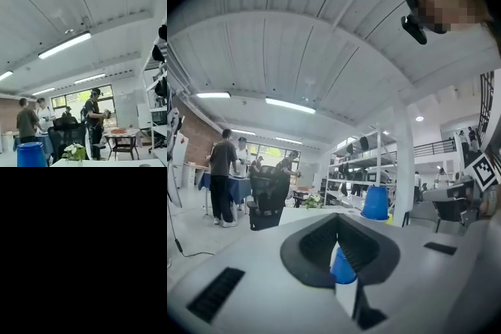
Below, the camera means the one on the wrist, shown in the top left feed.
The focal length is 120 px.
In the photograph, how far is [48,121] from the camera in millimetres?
2561

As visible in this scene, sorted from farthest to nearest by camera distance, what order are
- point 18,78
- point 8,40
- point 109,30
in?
point 18,78 → point 109,30 → point 8,40

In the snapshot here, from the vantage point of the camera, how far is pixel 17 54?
2.785 m

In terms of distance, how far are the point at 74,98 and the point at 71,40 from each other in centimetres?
312.0

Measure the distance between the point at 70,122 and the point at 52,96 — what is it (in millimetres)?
3904

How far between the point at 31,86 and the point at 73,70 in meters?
1.956

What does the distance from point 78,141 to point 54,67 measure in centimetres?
304.8

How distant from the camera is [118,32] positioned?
9.994ft

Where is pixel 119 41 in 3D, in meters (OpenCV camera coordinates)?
(1.036, -1.162, 3.462)

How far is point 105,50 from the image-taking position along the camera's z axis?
3.771 metres

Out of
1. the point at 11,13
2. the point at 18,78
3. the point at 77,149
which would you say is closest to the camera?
the point at 77,149

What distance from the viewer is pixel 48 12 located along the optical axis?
6.614 ft

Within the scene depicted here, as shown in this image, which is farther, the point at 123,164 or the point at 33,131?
the point at 33,131

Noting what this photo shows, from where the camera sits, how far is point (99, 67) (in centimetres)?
448.3

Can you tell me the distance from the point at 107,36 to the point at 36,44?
5.742 ft

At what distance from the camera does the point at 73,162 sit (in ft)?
1.608

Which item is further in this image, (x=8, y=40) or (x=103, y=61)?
(x=103, y=61)

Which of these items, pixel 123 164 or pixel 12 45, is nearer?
pixel 123 164

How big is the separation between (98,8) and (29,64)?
215.5 centimetres

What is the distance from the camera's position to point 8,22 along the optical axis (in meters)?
1.855

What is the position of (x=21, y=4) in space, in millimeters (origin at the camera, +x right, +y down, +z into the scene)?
(-877, -1356, 1644)

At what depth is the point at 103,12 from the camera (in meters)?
2.374

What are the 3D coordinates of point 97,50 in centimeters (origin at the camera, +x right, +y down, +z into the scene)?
(43.0, -96.2, 370.2)
